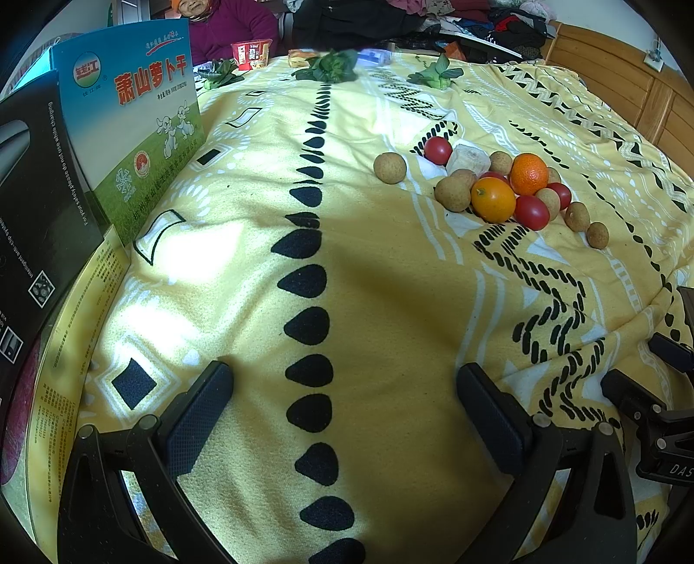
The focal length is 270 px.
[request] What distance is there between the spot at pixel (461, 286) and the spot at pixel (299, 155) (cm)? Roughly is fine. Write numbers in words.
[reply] Fourteen centimetres
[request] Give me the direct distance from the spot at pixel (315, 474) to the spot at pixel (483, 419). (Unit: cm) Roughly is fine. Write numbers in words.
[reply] Six centimetres
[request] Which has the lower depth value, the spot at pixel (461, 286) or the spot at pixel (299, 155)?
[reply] The spot at pixel (461, 286)
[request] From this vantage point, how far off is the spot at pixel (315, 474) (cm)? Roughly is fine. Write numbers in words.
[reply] Seven centimetres
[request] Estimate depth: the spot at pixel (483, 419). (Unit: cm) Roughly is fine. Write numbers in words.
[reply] Seven centimetres
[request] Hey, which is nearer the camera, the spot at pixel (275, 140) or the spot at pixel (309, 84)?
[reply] The spot at pixel (275, 140)
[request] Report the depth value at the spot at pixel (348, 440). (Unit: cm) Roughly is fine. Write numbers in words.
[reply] Seven centimetres
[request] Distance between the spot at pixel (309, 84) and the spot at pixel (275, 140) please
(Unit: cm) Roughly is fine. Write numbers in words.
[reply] Twenty-six centimetres
